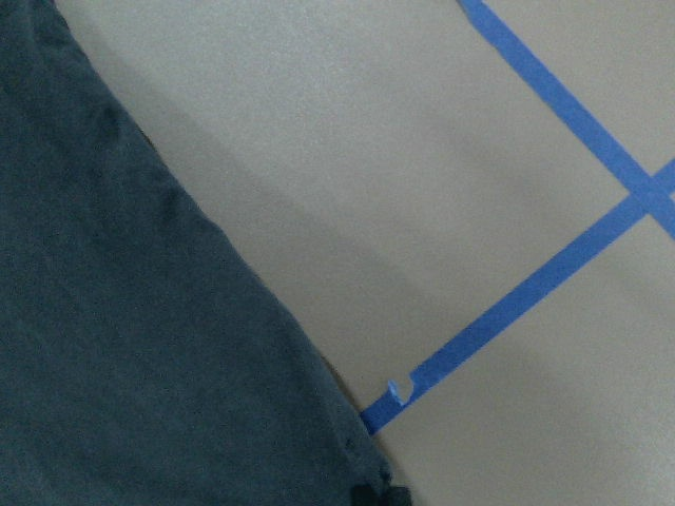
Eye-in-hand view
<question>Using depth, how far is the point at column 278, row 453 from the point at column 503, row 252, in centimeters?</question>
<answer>Roughly 12.0 centimeters in a straight line.</answer>
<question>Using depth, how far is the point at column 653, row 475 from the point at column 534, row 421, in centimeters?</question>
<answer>Roughly 4.8 centimeters in a straight line.</answer>
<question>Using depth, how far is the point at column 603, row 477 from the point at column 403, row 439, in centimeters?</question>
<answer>Roughly 7.8 centimeters in a straight line.</answer>
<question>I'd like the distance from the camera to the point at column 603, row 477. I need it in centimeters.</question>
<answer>The camera is 18.9 centimeters from the point at column 603, row 477.</answer>
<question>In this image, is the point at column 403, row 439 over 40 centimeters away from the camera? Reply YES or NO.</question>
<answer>NO.</answer>
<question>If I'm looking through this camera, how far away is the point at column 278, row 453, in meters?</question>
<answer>About 0.187 meters.</answer>
